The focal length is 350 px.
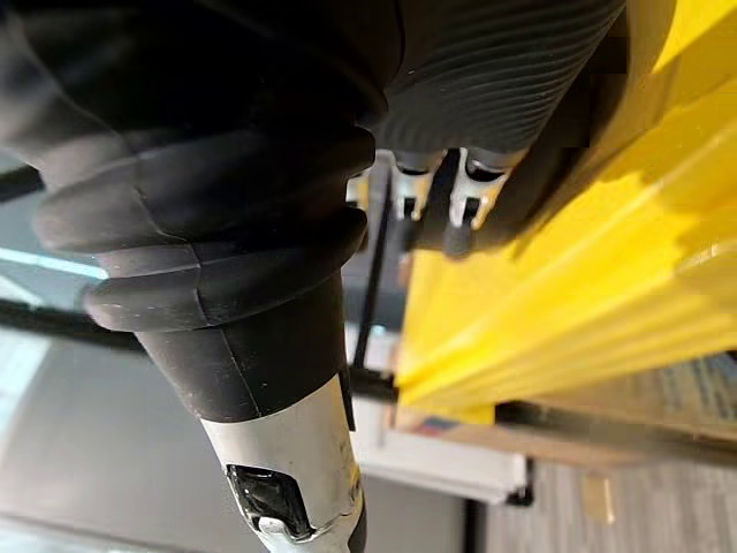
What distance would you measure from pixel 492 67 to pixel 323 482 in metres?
0.11

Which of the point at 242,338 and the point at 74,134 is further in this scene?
the point at 242,338

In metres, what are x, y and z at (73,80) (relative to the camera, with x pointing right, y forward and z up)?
(-0.034, 0.041, 0.025)

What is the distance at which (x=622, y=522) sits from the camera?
2.774 ft

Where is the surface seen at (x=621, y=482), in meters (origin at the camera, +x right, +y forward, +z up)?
(0.666, 0.873, -0.489)

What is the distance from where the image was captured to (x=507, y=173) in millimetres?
122

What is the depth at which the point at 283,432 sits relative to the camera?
0.270 ft

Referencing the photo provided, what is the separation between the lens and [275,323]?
0.07m

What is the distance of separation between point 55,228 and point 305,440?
0.218ft

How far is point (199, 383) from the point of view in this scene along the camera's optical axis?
7.2 centimetres

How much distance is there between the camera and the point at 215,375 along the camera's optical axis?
0.232 feet

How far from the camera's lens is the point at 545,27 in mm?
66

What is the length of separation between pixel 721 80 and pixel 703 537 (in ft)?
3.30

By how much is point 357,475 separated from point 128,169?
0.330 feet

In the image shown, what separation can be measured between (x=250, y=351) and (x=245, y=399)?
13mm

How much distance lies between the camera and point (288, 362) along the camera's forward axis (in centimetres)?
7.3

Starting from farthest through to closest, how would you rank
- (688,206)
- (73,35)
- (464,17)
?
1. (688,206)
2. (464,17)
3. (73,35)

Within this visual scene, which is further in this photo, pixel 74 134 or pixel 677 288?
pixel 677 288

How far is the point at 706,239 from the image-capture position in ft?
0.32

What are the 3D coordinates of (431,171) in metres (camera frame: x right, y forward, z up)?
(0.028, 0.136, 0.046)

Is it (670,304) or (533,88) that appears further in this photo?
(670,304)

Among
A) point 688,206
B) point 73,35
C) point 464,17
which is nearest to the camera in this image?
point 73,35

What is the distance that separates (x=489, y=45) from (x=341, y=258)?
0.166ft
